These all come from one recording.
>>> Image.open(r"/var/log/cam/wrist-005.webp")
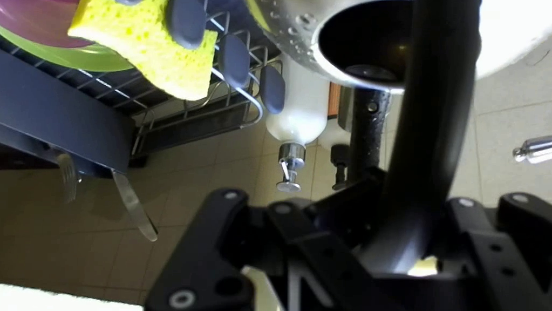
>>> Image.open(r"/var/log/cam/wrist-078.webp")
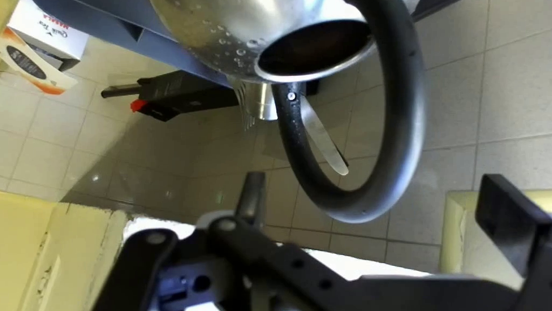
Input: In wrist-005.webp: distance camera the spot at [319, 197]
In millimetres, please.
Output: 539
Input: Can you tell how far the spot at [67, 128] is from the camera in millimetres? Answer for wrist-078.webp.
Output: 1086
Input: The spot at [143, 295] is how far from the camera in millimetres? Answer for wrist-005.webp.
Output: 685
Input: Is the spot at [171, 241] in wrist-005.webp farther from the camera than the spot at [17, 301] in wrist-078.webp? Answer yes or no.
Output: No.
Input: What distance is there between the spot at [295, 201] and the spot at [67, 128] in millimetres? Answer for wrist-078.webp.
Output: 732
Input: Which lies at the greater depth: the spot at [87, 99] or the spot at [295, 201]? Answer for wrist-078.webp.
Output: spot at [87, 99]
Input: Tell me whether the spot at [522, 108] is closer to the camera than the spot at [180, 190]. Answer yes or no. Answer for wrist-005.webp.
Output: Yes.
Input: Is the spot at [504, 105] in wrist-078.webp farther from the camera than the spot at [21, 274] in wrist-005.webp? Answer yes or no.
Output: No.
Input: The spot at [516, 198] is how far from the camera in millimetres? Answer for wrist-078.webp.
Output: 130
